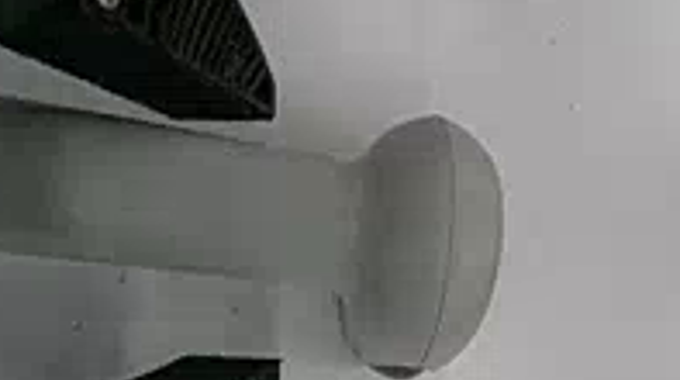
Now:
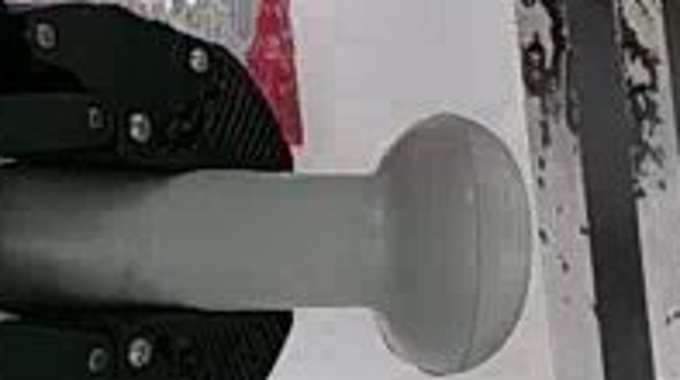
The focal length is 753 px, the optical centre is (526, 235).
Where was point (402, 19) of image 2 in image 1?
out of view
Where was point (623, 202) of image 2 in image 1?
out of view
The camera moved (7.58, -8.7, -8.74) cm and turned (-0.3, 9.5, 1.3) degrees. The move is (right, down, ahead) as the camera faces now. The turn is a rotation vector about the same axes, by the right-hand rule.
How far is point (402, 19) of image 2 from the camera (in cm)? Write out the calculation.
In image 1: out of view, so can't triangulate
Depth ≈ 50.1 cm
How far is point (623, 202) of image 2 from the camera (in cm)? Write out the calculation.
In image 1: out of view, so can't triangulate
Depth ≈ 237.8 cm
